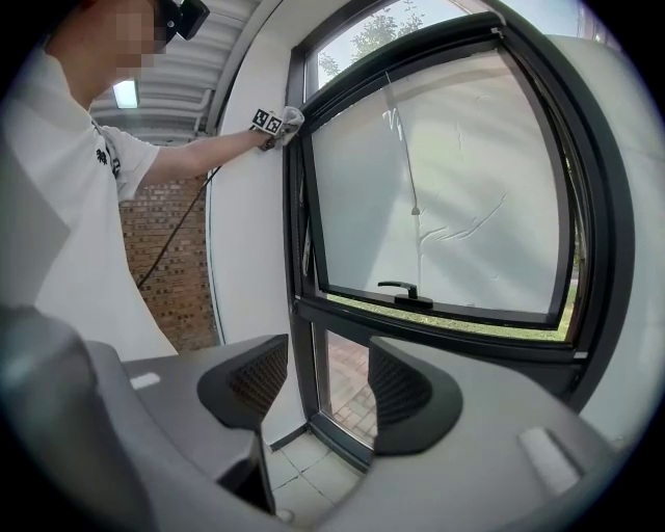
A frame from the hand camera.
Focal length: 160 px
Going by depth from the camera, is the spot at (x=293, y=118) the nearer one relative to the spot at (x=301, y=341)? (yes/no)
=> Yes.
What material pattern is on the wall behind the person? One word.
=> Brick
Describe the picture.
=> A person in a white T-shirt reaches toward the edge of a dark-framed, partly open window, with an empty gripper's two jaws in the foreground.
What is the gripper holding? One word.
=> Nothing
